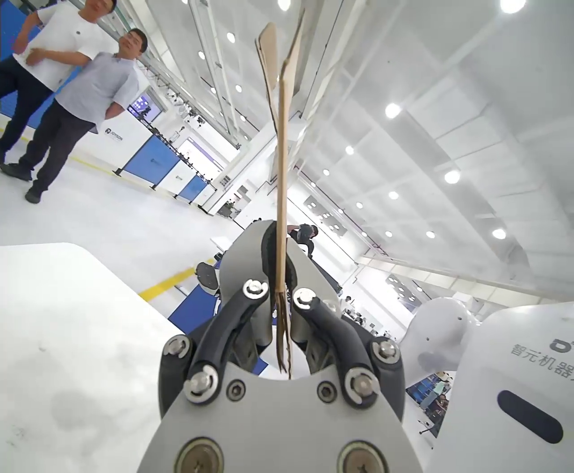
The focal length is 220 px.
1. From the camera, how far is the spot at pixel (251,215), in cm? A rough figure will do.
735 centimetres
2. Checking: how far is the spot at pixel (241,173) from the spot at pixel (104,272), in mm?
5699 millimetres
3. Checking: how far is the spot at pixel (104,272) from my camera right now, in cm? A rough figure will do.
56 centimetres
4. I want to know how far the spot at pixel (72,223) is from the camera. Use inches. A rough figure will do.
70 inches
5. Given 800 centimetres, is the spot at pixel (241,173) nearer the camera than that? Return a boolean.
true
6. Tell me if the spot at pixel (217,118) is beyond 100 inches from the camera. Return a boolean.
true
